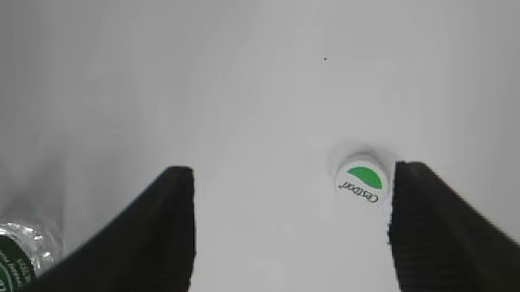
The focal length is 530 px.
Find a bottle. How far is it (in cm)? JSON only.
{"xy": [11, 251], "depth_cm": 32.2}
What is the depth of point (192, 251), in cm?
11.9
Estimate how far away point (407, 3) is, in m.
0.294
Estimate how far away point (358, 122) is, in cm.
30.9
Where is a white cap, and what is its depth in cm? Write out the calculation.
Pixel: (362, 179)
Edge pixels: (359, 200), (367, 154)
Apparent size = sqrt((367 - 359)^2 + (200 - 154)^2) = 47 px
Actual size: about 2.8 cm
Distance = focal length * actual size / apparent size = 530 * 2.8 / 47 = 31.6 cm
